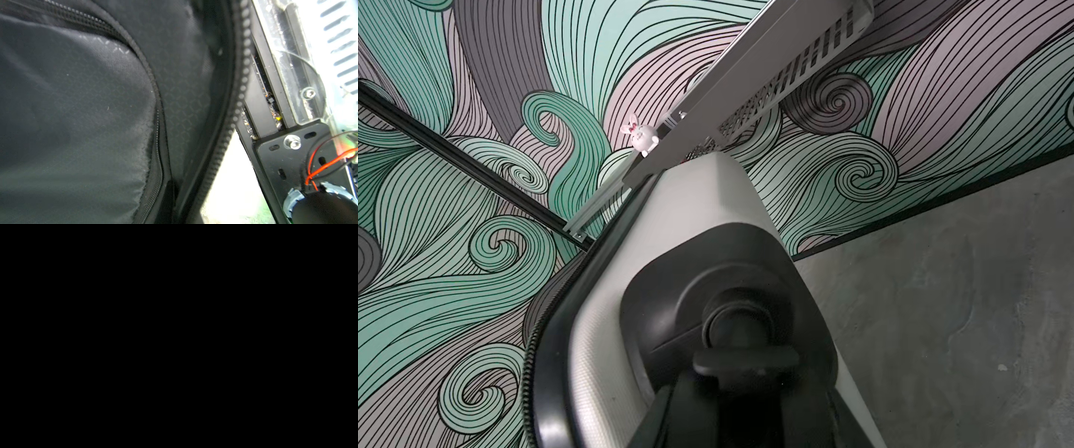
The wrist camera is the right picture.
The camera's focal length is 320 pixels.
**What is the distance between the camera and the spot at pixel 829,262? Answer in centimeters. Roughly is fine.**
61

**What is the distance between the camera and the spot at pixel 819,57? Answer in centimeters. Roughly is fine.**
31

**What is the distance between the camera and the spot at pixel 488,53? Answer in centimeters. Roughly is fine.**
58

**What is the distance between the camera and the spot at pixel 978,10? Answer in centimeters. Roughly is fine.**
35

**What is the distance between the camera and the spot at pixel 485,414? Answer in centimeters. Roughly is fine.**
72

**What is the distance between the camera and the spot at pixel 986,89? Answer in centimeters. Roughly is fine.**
40

